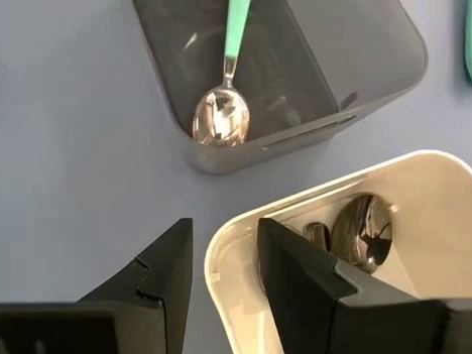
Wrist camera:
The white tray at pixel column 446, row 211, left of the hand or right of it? Right, no doubt.
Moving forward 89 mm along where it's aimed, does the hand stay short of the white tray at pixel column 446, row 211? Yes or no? No.
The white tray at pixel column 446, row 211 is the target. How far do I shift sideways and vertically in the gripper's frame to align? It's 121 mm to the right and 21 mm down.
